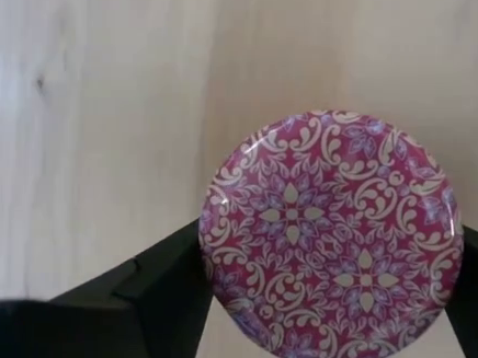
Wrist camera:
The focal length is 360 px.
What is the distance that the fingertips are from the pink patterned holder located at (332,232)? Use a full sentence. From the end effector fingertips to the pink patterned holder located at (332,232) it is 3.2 centimetres.
